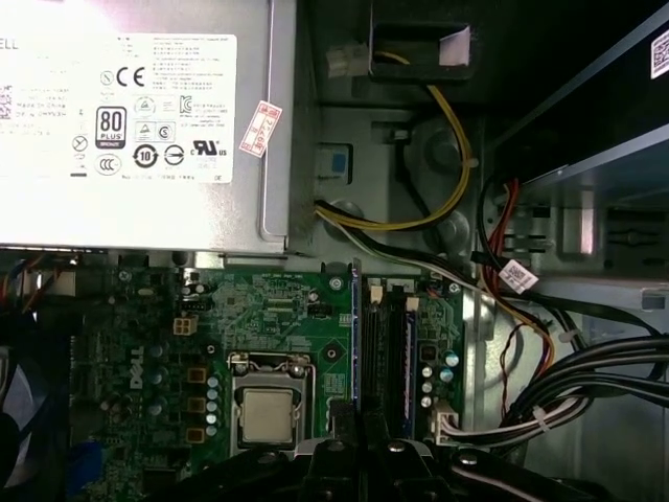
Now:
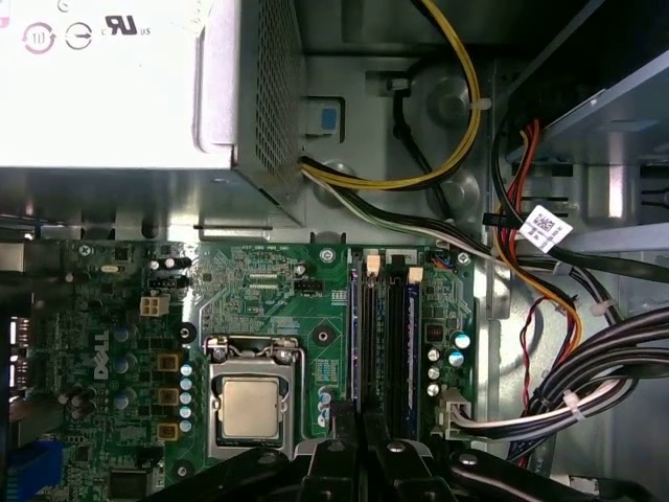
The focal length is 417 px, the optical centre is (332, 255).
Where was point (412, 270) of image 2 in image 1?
[409, 299]
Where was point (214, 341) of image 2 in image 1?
[237, 357]
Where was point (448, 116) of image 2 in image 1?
[443, 161]
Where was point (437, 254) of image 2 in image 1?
[431, 284]
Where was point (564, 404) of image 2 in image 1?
[534, 417]
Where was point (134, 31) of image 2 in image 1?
[214, 153]
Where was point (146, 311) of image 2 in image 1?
[179, 330]
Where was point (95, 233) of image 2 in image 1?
[132, 260]
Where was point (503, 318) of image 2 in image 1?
[488, 339]
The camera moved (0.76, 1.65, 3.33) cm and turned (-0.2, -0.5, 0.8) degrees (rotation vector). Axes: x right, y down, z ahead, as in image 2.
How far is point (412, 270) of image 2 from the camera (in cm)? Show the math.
Match in image 1: (409, 299)
Lens distortion: small
With the camera's turn undone = (409, 299) rotated by (0.2, 0.5, -0.8) degrees = (413, 296)
Shift in y = 296 - 270 = 26 px
Pixels from centre = 296 - 255 = 41 px
Depth = (focal length · move down - pixels from centre · move ahead) / shift = (417 · 1.65 - 41 · 3.33) / 26 = (688.05 - 136.53) / 26 = 551.52 / 26 = 21.2 cm
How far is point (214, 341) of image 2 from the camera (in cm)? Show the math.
Match in image 1: (237, 357)
Lens distortion: small
With the camera's turn undone = (237, 357) rotated by (0.2, 0.5, -0.8) degrees = (242, 357)
Shift in x = 242 - 214 = 28 px
Pixels from centre = 242 - 332 = -90 px
Depth = (focal length · move right - pixels from centre · move ahead) / shift = (417 · 0.76 - (-90) · 3.33) / 28 = (316.92 - (-299.7)) / 28 = 616.62 / 28 = 22.0 cm
